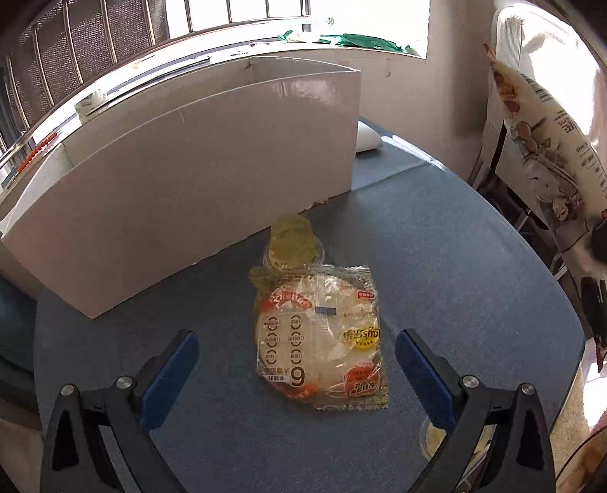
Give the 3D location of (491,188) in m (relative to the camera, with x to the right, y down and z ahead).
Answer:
(1.093, -0.361, 1.048)

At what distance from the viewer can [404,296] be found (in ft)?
0.526

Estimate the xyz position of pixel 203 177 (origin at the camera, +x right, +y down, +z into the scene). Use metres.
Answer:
(-0.062, -0.044, 0.137)

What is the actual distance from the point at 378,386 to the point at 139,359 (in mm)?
167

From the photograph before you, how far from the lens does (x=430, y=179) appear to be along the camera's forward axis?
9.71 inches

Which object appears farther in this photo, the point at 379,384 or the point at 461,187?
the point at 461,187

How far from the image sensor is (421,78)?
0.459 metres

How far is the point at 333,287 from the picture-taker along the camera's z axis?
148 millimetres

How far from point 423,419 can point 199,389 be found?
0.472ft

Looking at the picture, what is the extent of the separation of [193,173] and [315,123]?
3.54 inches

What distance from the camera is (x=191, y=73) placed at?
21.8cm

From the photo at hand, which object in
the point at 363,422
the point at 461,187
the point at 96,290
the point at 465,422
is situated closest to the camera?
the point at 465,422

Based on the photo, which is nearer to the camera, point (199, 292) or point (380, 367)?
point (380, 367)

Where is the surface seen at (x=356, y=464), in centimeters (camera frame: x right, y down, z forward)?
(3.2, 12.4, 9.2)

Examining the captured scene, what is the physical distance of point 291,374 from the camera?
0.378 feet

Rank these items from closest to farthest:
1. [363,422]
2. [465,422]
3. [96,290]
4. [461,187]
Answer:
1. [465,422]
2. [363,422]
3. [96,290]
4. [461,187]

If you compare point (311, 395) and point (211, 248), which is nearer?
point (311, 395)

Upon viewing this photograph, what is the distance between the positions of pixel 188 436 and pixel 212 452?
0.019 meters

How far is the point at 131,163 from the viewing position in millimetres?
101

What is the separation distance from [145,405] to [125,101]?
31.8cm

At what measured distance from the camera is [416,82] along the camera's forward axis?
466 millimetres

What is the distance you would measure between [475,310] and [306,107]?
7.67 inches

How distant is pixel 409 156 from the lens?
0.277 metres
